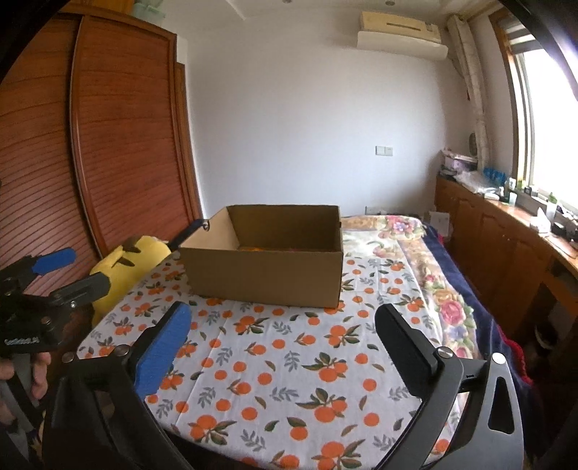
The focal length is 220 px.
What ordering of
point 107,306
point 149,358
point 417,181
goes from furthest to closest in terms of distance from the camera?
point 417,181 → point 107,306 → point 149,358

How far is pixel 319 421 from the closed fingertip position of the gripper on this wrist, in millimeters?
212

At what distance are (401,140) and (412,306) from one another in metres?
1.945

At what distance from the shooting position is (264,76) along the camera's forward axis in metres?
1.720

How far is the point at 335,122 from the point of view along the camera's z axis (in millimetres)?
1818

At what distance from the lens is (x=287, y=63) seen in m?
1.620

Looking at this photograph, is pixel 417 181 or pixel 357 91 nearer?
pixel 357 91

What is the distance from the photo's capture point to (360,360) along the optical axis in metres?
0.285

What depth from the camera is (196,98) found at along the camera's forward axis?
6.282 ft

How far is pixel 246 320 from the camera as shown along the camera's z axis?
1.258 ft

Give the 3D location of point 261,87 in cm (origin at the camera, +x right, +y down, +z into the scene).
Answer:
(-21.0, -145.9, 178.1)

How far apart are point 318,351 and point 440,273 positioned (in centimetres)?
80.9

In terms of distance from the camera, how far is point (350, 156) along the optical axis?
1934 millimetres

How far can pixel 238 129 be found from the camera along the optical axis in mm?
2018

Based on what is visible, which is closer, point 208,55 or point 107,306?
point 107,306

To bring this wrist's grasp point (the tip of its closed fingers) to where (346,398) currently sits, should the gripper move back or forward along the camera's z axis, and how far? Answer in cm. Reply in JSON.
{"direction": "forward", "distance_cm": 10.3}

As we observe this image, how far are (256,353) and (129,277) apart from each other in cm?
58.8

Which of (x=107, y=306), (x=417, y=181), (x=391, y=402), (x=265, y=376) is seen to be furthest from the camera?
(x=417, y=181)

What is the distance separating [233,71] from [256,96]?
0.398 m

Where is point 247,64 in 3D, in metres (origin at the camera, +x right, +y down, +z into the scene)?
(-0.347, -1.722, 1.679)

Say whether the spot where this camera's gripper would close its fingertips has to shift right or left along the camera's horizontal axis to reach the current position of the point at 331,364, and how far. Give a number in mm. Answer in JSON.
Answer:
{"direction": "right", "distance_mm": 71}

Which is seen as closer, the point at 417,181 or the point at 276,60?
the point at 276,60

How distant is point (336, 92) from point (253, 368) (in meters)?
2.142

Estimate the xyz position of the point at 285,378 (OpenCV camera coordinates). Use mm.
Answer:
(3, 199, 274)

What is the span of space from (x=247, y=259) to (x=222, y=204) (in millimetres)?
2193

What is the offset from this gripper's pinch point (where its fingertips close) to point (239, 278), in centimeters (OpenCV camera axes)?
(-8.2, 3.7, 27.1)

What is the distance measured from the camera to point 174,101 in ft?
3.394
